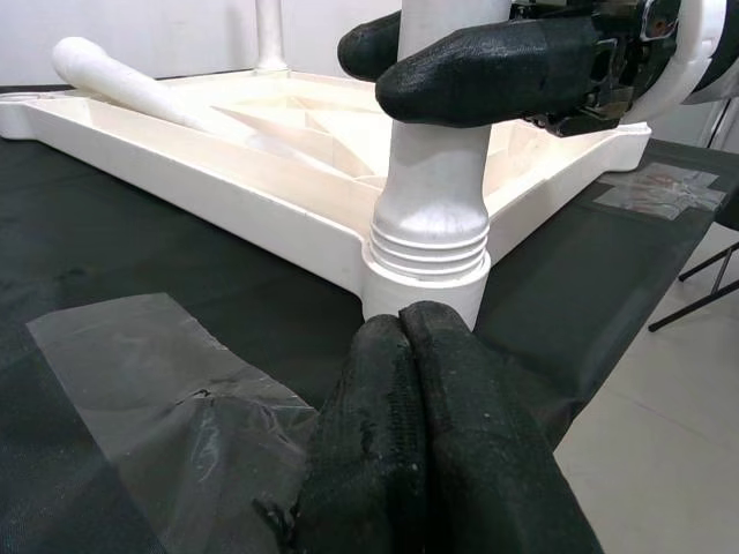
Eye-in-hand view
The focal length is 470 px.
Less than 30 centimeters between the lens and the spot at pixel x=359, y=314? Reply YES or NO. YES
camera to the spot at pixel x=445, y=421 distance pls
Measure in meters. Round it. 0.06 meters
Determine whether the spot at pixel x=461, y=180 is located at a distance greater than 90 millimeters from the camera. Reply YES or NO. YES
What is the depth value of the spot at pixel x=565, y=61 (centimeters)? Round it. 14 centimeters
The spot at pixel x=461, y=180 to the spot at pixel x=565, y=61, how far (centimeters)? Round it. 5 centimeters
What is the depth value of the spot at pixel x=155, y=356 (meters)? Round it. 0.19 meters
